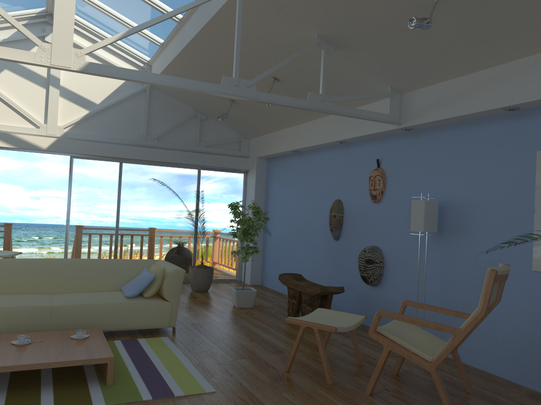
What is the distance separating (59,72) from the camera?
7.02 meters

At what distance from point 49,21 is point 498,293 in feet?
22.8

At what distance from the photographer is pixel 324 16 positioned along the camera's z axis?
4.09 metres

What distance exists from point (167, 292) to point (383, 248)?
2.40 m

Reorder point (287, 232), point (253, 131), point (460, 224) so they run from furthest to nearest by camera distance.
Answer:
point (253, 131) → point (287, 232) → point (460, 224)

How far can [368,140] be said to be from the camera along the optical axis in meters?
5.62

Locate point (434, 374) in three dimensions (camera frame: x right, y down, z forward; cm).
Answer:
(107, 113, 307)

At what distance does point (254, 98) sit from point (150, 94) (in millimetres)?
4090

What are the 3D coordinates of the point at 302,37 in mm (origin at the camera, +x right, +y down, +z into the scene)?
(315, -1604, 4538)

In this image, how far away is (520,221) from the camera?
12.4 ft

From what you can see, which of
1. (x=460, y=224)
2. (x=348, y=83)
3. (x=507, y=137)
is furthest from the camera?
(x=348, y=83)

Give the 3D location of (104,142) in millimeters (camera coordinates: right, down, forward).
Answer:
(-2602, -942, 7360)

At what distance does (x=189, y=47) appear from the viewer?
5736 mm

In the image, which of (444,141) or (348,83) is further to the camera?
(348,83)

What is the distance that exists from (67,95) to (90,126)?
548 millimetres

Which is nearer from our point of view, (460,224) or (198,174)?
(460,224)

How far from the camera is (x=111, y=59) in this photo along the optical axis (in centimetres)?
740

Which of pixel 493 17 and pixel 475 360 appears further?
pixel 475 360

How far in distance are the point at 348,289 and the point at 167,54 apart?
13.4ft

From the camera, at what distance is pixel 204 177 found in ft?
26.6

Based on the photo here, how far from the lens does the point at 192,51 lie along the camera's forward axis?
5832mm

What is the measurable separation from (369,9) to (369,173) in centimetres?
219

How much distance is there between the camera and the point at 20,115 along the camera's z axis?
684cm
